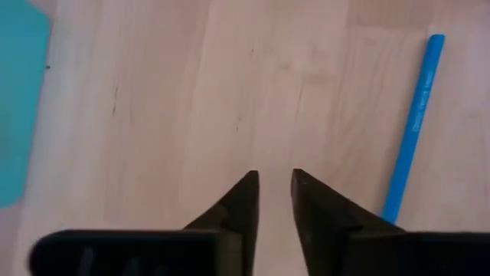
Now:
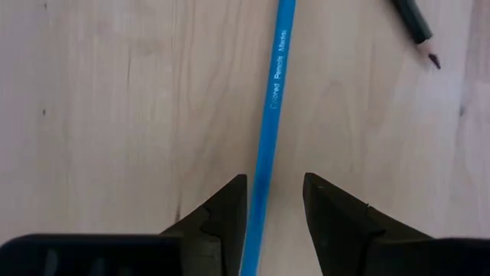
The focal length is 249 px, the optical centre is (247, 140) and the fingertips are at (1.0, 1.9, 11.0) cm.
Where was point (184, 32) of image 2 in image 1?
[344, 71]
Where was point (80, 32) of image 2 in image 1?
[271, 69]
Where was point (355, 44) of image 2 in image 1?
out of view
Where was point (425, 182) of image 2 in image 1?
out of view
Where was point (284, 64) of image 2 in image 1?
[427, 97]
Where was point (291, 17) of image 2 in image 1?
[436, 61]
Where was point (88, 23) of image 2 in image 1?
[277, 63]
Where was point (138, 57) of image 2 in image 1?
[309, 87]
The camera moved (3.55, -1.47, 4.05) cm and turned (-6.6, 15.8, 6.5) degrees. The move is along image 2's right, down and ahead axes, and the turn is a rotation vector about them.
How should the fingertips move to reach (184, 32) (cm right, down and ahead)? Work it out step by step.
In image 1: (344, 71)
Lens distortion: small
Without the rotation = (344, 71) rotated by (6.6, -15.8, -6.5) degrees = (264, 38)
Parallax in x = 264 - 184 = 80 px
Pixels from centre = 264 - 247 = 17 px
Depth = (focal length * move right - pixels from centre * move ahead) / parallax = (249 * 3.55 - 17 * 4.05) / 80 = (883.95 - 68.85) / 80 = 815.1 / 80 = 10.2 cm
Right of the camera = (x - centre x) * depth / focal length = (184 - 247) * 10.2 / 249 = -2.6 cm
Down from the camera = (y - centre y) * depth / focal length = (32 - 140) * 10.2 / 249 = -4.4 cm
Offset = (right, down, depth) - fingertips = (-2.6, -4.4, 10.2) - (1.0, 1.9, 11.0) = (-3.6, -6.3, -0.8) cm
Would closing now pinch that exact spot? no
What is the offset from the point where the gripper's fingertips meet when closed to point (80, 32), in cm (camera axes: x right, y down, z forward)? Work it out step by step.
In image 1: (271, 69)
Lens distortion: small
Without the rotation = (271, 69) rotated by (6.6, -15.8, -6.5) degrees = (191, 37)
Parallax in x = 191 - 80 = 111 px
Pixels from centre = 191 - 247 = -56 px
Depth = (focal length * move right - pixels from centre * move ahead) / parallax = (249 * 3.55 - (-56) * 4.05) / 111 = (883.95 - (-226.8)) / 111 = 1110.75 / 111 = 10.0 cm
Right of the camera = (x - centre x) * depth / focal length = (80 - 247) * 10.0 / 249 = -6.7 cm
Down from the camera = (y - centre y) * depth / focal length = (32 - 140) * 10.0 / 249 = -4.3 cm
Offset = (right, down, depth) - fingertips = (-6.7, -4.3, 10.0) - (1.0, 1.9, 11.0) = (-7.7, -6.2, -1.0) cm
Would closing now pinch that exact spot? no
